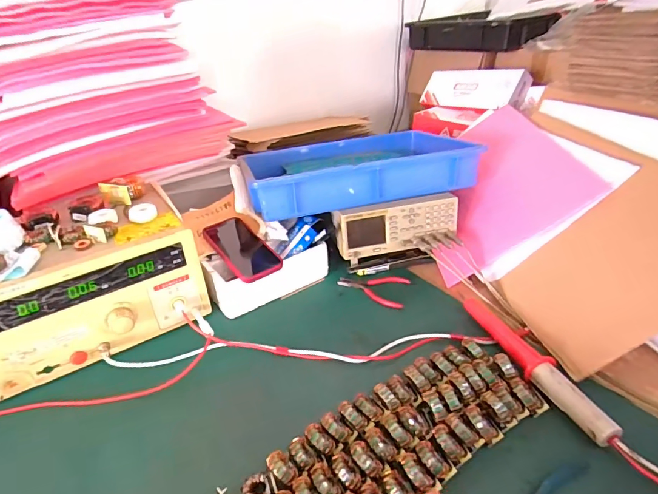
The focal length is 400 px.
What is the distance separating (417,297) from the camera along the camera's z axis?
27.01 inches

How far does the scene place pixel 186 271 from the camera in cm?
60.9

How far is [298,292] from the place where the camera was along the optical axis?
0.719m

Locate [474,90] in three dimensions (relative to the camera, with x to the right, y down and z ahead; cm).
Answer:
(36.4, -39.5, 104.5)

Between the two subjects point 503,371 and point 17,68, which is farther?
point 17,68

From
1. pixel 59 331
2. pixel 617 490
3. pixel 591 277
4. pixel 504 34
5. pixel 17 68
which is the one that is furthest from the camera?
pixel 504 34

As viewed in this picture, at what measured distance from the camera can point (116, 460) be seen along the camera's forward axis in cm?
46.5

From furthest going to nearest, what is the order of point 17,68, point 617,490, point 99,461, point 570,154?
point 570,154
point 17,68
point 99,461
point 617,490

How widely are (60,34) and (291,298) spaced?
57.1 cm

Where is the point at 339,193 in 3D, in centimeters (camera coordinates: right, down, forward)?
(1.7, -9.0, 68.5)

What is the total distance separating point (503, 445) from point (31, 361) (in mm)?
605

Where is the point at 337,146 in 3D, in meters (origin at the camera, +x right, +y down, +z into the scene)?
(0.017, -0.224, 0.905)

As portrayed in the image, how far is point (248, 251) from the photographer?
0.748 m

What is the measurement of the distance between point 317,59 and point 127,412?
4.082 ft

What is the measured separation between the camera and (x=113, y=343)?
1.933 feet

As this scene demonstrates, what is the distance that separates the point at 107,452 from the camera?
1.546ft

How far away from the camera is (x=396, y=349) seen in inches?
23.04

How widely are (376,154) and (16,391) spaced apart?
756mm

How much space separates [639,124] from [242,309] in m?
0.708

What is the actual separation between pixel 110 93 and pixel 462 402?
0.740 metres

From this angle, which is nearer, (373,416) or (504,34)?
(373,416)

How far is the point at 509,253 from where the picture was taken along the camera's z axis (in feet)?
2.201
